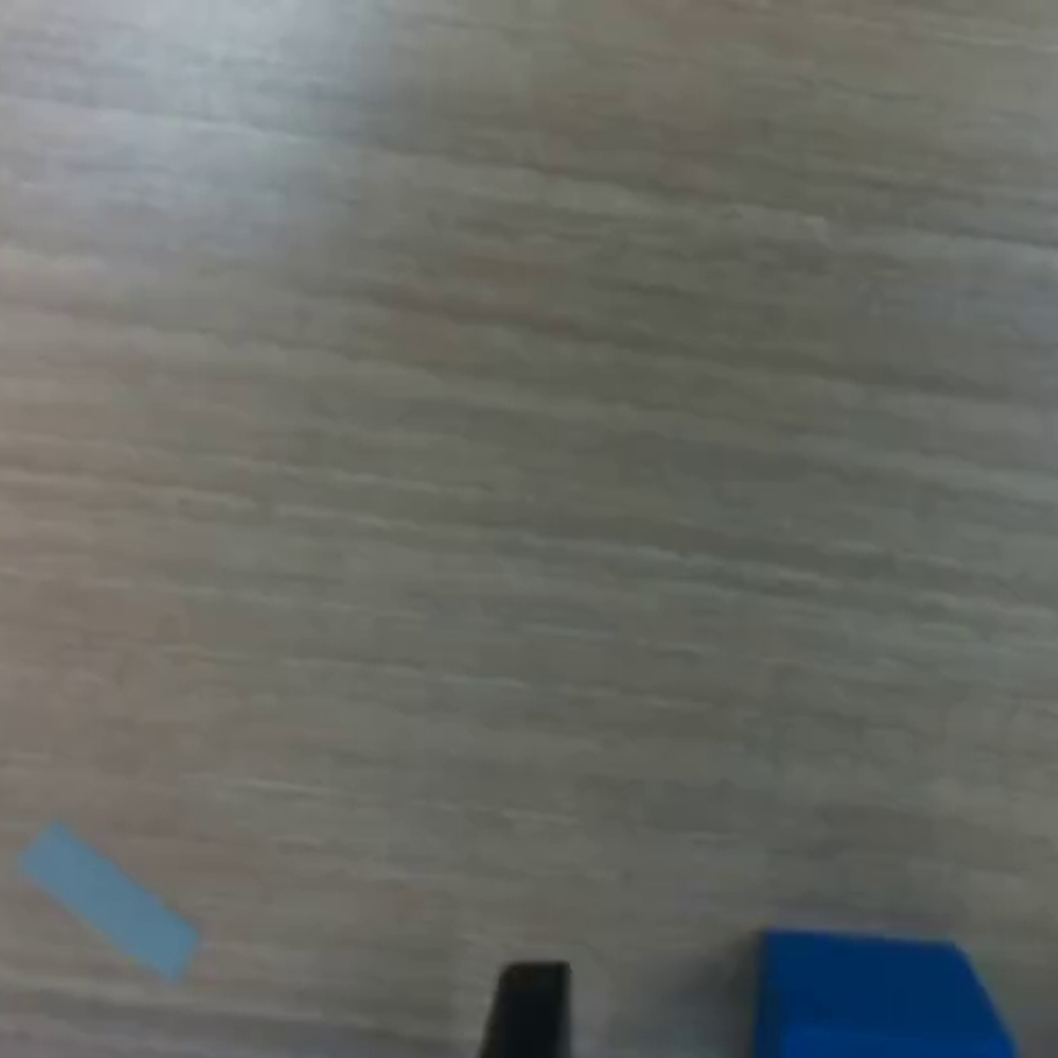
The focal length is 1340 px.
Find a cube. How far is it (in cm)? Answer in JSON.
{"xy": [880, 995], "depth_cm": 15.2}
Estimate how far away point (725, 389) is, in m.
0.161
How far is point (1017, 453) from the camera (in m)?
0.163
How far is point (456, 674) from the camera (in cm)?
16.3
